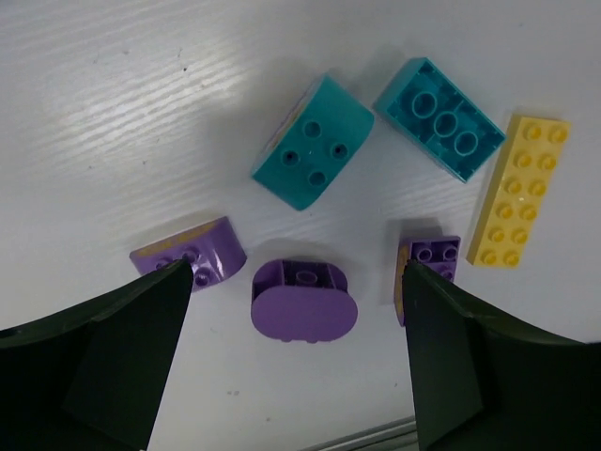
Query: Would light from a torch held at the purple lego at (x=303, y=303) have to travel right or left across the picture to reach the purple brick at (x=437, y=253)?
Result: right
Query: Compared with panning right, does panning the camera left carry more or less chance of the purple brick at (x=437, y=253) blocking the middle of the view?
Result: less
